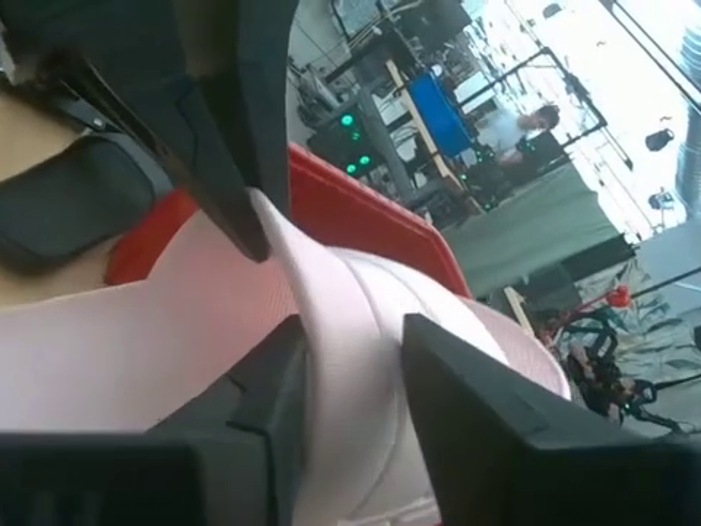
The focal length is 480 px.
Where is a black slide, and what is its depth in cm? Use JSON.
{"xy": [43, 216], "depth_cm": 40.7}
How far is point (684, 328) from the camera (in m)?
3.162
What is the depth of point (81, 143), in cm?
48.5
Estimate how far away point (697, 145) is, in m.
3.487
